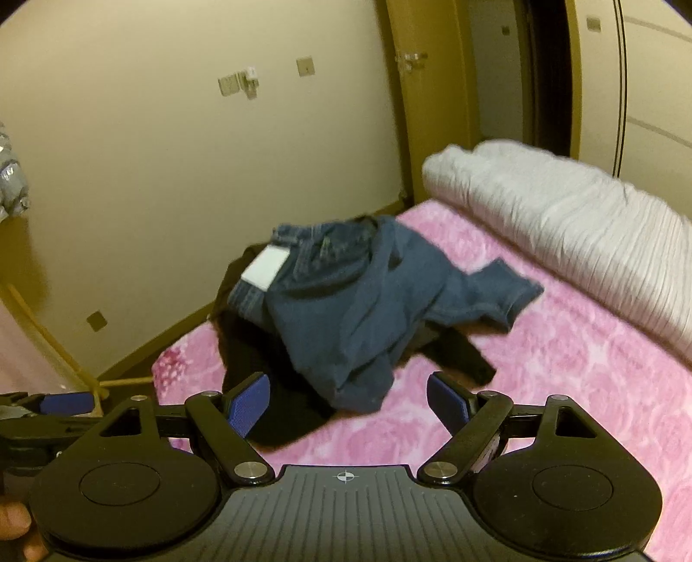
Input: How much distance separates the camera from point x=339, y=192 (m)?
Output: 1.787m
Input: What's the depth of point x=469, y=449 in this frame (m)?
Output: 0.063m
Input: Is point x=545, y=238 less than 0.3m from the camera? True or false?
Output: False
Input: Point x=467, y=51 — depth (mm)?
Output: 1531mm
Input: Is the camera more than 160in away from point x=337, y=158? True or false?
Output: False
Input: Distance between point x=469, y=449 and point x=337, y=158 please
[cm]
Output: 179.0cm
